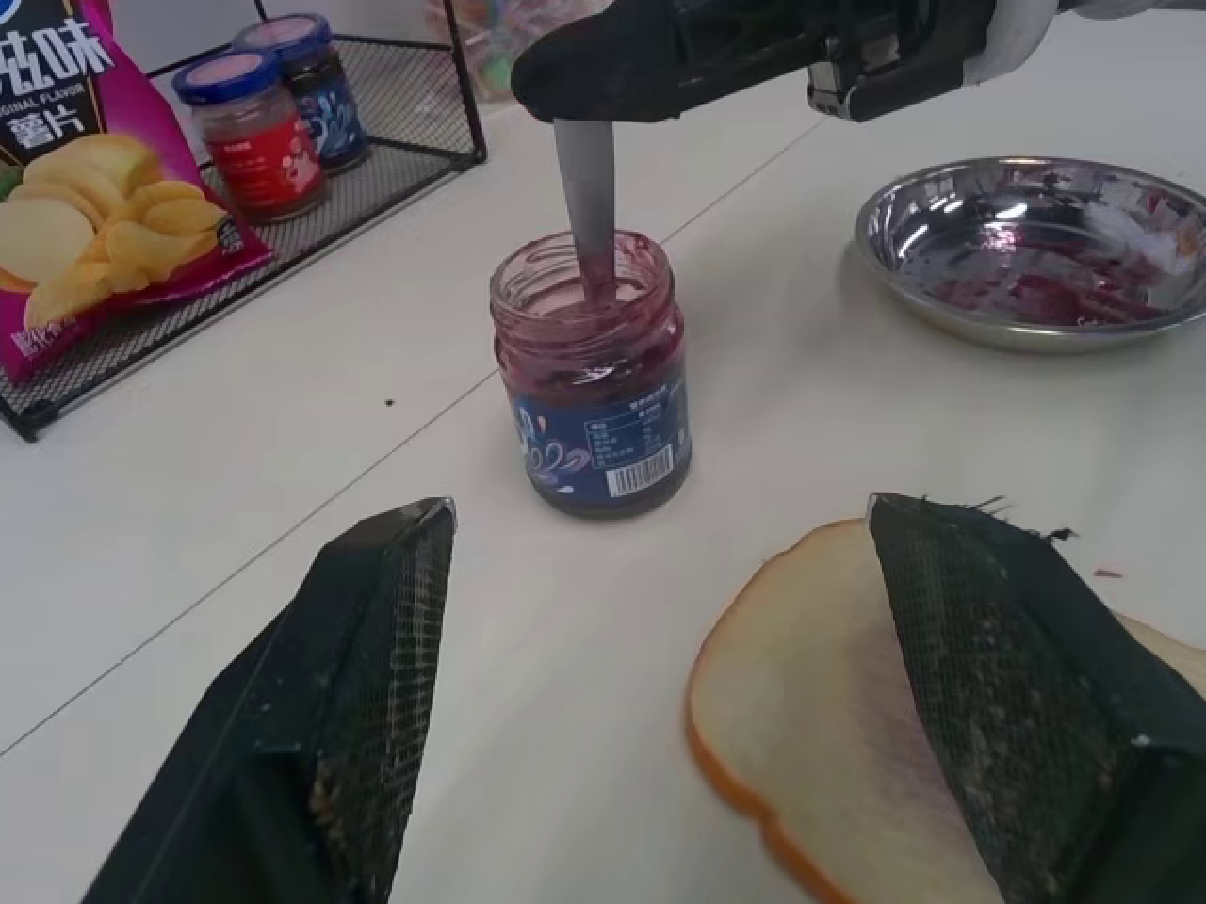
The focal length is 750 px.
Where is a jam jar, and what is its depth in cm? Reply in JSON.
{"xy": [590, 375], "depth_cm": 20.2}
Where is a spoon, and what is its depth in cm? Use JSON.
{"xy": [586, 217], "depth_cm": 20.7}
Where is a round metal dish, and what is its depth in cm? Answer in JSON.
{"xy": [1035, 225], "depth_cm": 32.4}
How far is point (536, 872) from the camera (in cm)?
17.1
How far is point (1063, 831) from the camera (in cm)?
6.3
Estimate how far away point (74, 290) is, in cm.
32.8
